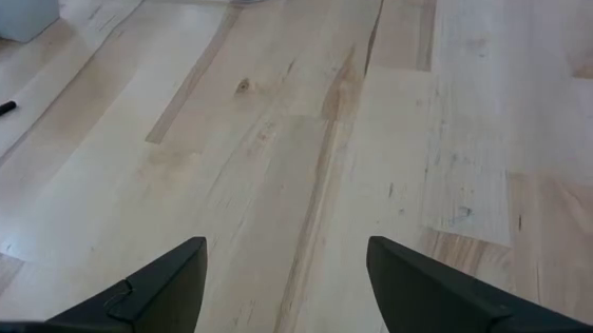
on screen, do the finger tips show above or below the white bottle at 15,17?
below

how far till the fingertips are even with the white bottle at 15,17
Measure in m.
about 0.240 meters

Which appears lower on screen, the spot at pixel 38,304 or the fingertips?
the spot at pixel 38,304

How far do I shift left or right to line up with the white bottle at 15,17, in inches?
left 9.0 inches

